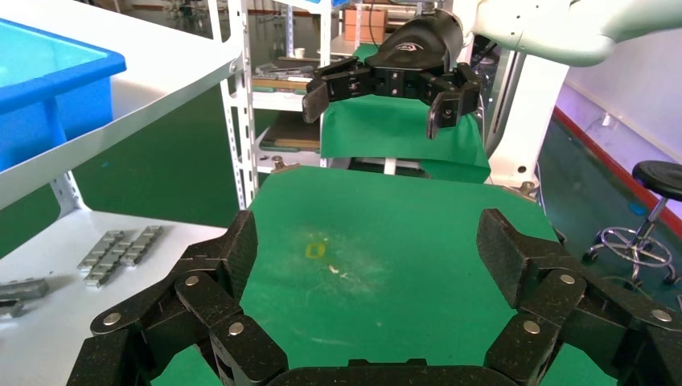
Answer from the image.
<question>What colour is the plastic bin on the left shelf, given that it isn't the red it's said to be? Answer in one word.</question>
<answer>Blue</answer>
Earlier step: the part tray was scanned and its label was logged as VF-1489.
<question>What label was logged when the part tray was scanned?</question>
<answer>The part tray's label was logged as VF-1489.</answer>
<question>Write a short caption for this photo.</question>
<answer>Robot gripper over a green work surface</answer>
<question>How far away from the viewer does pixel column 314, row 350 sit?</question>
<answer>The camera is 45.4 centimeters from pixel column 314, row 350.</answer>
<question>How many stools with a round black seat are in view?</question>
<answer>Just one</answer>
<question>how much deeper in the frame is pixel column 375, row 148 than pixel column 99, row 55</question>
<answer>I'd say 137.3 centimeters.</answer>
